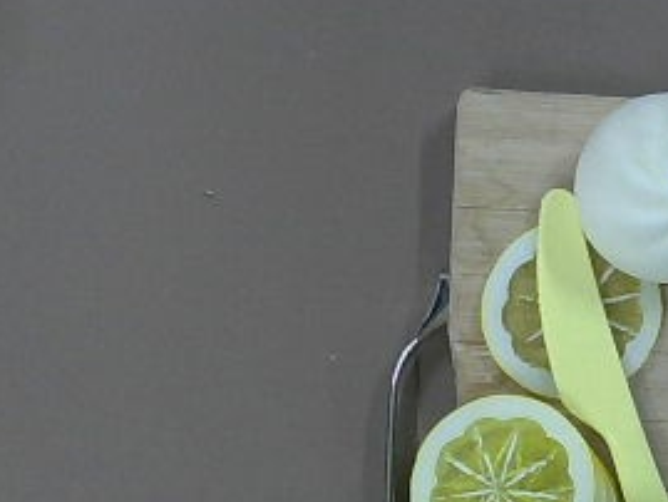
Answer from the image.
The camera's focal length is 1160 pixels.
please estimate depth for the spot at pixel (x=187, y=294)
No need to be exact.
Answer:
About 40 centimetres
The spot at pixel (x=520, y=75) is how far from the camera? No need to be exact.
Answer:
About 41 centimetres
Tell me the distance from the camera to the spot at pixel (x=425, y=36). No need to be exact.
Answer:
About 41 centimetres
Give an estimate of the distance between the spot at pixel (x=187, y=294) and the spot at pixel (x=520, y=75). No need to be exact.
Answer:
About 14 centimetres
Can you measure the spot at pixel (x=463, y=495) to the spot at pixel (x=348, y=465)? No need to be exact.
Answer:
About 5 centimetres
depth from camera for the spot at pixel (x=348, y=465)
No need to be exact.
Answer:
About 39 centimetres
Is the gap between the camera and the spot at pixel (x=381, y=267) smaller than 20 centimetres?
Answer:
No
